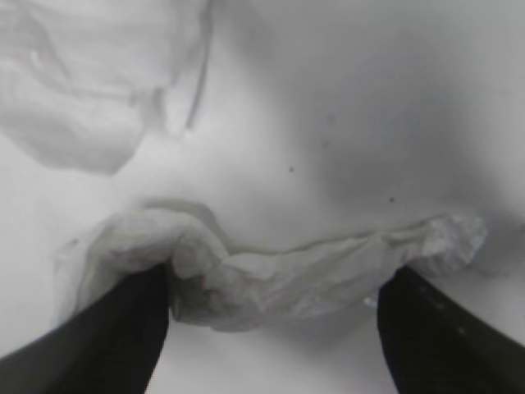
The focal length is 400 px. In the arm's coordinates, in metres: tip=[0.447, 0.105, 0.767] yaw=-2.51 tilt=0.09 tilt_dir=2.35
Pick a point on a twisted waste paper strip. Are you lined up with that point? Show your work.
Twisted waste paper strip: pixel (311, 268)
Spot straight below the gripper: (272, 293)
Gap right in the image ≈ 0.011 m
Gap up in the image ≈ 0.012 m
Image right, in the arm's axes = (cos(yaw), sin(yaw)) = (cos(-2.51), sin(-2.51)) = (-0.807, -0.590)
Image up, in the arm's axes = (-sin(yaw), cos(yaw)) = (0.590, -0.807)
Move = gap right × image right + gap up × image up = 0.011 × (-0.807, -0.590) + 0.012 × (0.590, -0.807) = (-0.002, -0.016) m
Target = tip + move = (0.447, 0.105) + (-0.002, -0.016) = (0.445, 0.089) m
Length of the move = √((-0.002)² + (-0.016)²) = 0.016 m
Lined up (within 0.02 m)? 0.016 < 0.02, so yes
